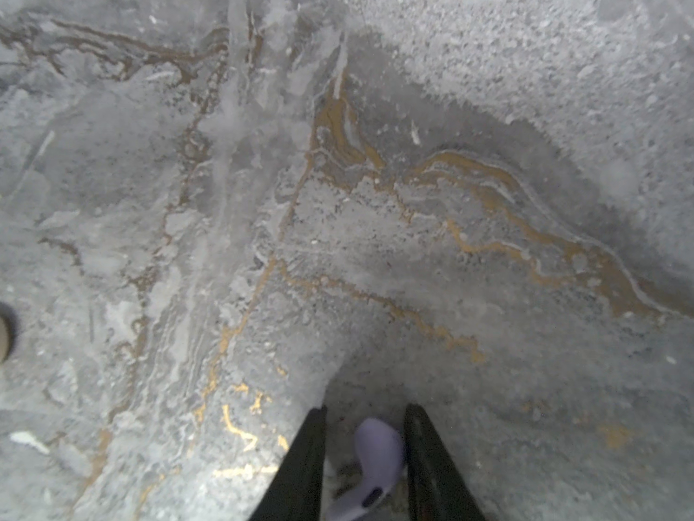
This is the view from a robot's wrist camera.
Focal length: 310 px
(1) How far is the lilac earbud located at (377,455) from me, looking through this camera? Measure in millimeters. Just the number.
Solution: 94
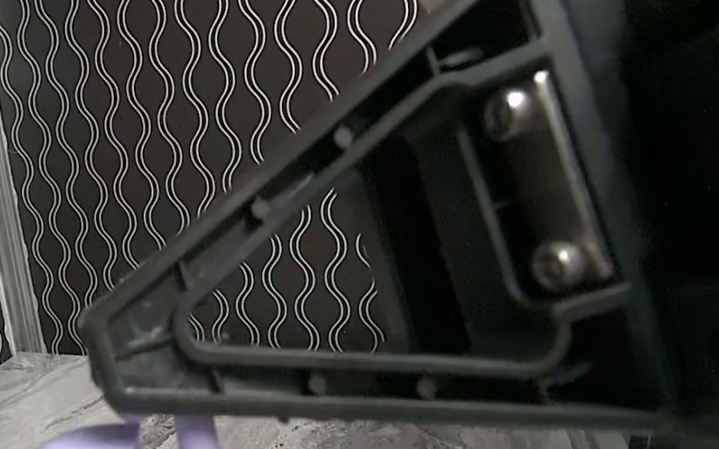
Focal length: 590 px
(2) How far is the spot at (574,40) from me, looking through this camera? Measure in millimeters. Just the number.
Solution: 93
